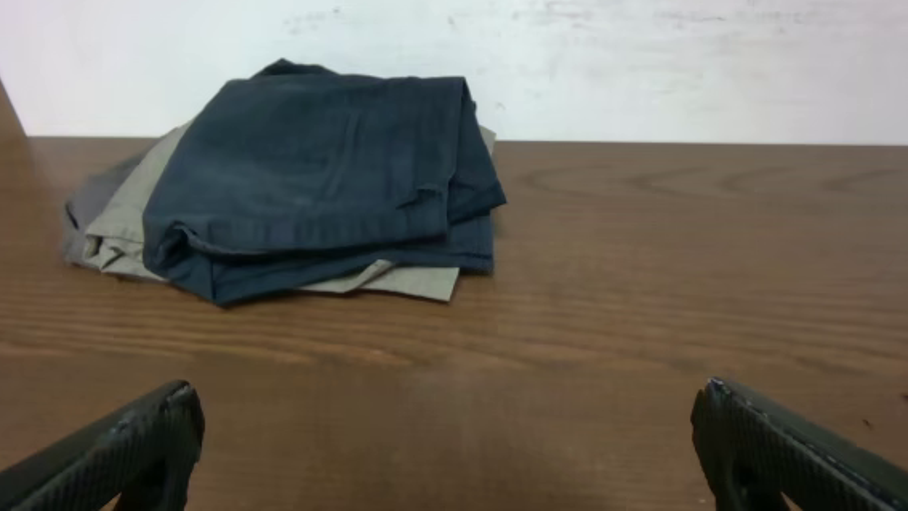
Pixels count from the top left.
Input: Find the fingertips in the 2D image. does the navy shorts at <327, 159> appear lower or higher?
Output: In the 2D image, the navy shorts at <327, 159> appears higher than the fingertips.
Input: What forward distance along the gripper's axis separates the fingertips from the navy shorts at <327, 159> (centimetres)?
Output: It's 32.0 centimetres.
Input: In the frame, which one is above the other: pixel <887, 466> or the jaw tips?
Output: The jaw tips appear above pixel <887, 466> in the frame.
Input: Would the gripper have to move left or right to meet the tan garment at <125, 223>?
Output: left
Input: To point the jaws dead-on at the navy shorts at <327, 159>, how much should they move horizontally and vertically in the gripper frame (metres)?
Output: Move the gripper 0.098 metres to the left and 0.064 metres down.
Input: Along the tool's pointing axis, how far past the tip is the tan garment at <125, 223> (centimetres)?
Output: Something like 27.9 centimetres.
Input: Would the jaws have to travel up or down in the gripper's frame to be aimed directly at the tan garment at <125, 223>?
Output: You'd move down.
